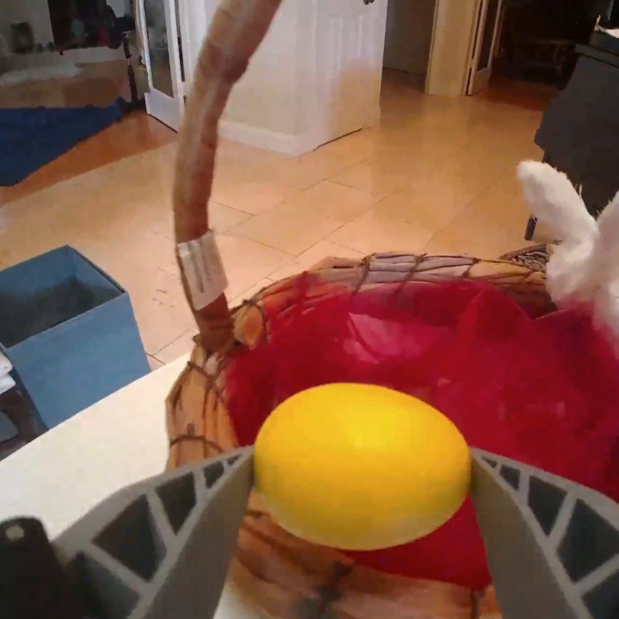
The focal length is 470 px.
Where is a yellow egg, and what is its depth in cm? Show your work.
Position in the image: (361, 466)
Endpoints: (356, 550), (367, 385)
Size in pixels = sqrt((367 - 356)^2 + (550 - 385)^2) = 165 px
Actual size ≈ 3.9 cm
Depth = focal length * actual size / size in pixels = 470 * 3.9 / 165 = 11.1 cm
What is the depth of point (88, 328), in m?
1.119
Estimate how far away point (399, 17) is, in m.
4.155
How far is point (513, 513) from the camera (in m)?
0.085
